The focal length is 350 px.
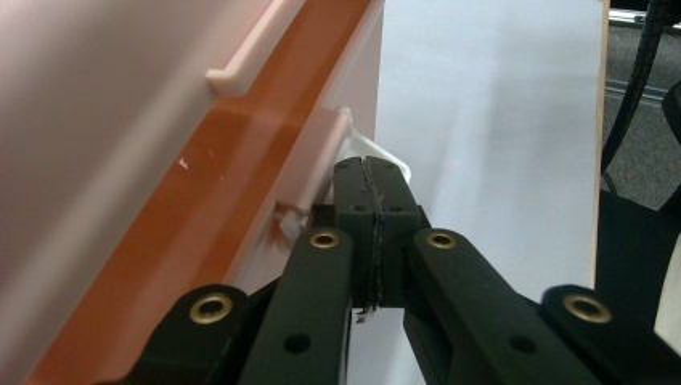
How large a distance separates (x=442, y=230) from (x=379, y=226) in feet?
0.047

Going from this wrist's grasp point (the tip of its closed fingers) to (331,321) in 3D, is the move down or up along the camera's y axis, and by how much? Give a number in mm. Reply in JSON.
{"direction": "down", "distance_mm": 25}

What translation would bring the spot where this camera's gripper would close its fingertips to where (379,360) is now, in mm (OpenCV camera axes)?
(16, 92, 74)

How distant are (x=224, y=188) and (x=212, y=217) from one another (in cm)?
2.2

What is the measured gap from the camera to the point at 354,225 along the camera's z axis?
3.28 inches

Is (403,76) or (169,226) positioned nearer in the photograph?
(169,226)

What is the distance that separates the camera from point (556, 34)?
0.305 meters

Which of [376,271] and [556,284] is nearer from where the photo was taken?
[376,271]

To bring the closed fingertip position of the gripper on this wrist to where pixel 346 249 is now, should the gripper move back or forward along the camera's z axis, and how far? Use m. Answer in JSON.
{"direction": "back", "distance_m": 0.034}

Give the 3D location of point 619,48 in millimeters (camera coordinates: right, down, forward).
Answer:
(943, -488, 1171)

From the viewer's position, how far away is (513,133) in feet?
0.830

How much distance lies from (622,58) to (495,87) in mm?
1247

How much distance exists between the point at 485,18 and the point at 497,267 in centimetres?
24.1

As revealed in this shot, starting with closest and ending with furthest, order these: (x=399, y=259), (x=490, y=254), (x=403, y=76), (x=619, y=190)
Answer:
(x=399, y=259)
(x=490, y=254)
(x=403, y=76)
(x=619, y=190)

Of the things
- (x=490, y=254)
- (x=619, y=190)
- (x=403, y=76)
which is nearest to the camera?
(x=490, y=254)

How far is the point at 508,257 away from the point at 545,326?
0.169 meters

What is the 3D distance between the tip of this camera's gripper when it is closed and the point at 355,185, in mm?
13

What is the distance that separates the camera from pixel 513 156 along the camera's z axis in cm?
24.3

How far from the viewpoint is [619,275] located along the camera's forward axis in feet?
0.970

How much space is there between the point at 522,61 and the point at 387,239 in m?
0.279

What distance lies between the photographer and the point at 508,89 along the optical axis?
0.276 metres

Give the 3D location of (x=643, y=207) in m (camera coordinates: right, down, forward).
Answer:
(0.296, 0.015, 0.339)

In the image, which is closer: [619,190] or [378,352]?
[378,352]

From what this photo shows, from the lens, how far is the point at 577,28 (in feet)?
1.012

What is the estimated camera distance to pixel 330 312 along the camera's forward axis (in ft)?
0.187

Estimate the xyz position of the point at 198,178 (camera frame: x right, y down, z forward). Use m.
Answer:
(-0.098, -0.010, 0.240)

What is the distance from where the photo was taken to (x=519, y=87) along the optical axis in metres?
0.276
